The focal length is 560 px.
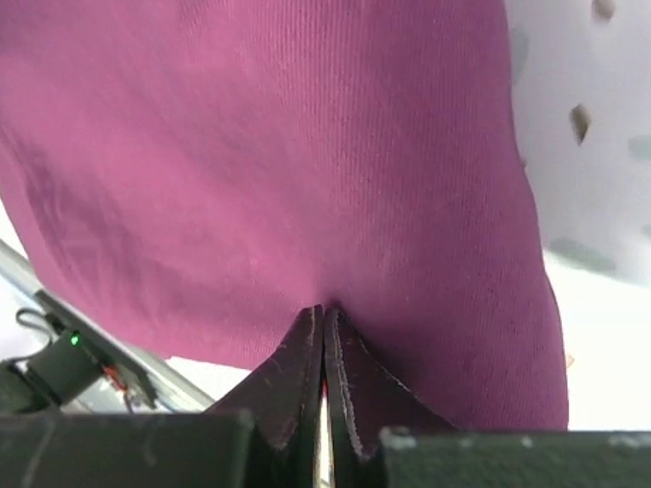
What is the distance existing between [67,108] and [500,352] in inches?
6.94

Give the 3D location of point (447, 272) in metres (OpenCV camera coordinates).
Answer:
(0.025, 0.006, 0.114)

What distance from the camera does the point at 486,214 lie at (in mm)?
113

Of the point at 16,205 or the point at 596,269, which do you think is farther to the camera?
the point at 16,205

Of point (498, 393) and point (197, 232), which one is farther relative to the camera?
point (197, 232)

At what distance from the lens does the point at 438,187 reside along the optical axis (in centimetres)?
11.0

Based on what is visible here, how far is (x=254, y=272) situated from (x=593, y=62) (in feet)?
0.345

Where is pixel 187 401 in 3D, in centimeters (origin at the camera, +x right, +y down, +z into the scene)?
(-12.7, 14.5, 51.1)

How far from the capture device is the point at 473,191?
0.366 feet

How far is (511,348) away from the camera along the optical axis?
118 millimetres

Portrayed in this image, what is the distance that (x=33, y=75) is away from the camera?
212 mm

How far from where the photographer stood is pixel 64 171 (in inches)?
8.88

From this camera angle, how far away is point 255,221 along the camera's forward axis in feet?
0.519

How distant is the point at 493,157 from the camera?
11.3cm

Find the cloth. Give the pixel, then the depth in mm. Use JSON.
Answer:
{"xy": [262, 118], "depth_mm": 128}

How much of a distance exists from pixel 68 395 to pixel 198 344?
455 mm

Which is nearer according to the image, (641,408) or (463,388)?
(463,388)

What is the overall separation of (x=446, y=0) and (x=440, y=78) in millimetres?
14
